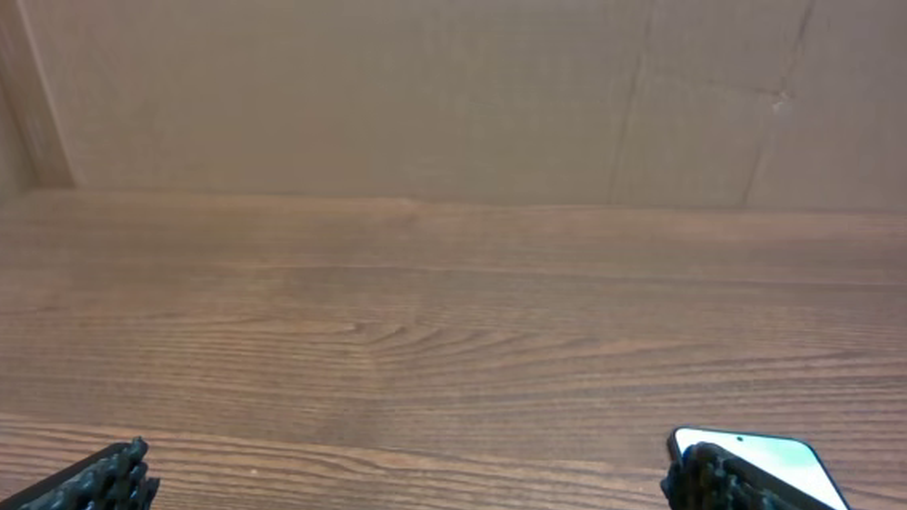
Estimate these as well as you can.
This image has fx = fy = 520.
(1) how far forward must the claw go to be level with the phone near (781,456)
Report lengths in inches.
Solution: About 5.7 in.
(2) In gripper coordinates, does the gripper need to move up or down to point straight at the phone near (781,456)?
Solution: You'd move down.
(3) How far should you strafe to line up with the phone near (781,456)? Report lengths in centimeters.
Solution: It's 21.4 cm right.
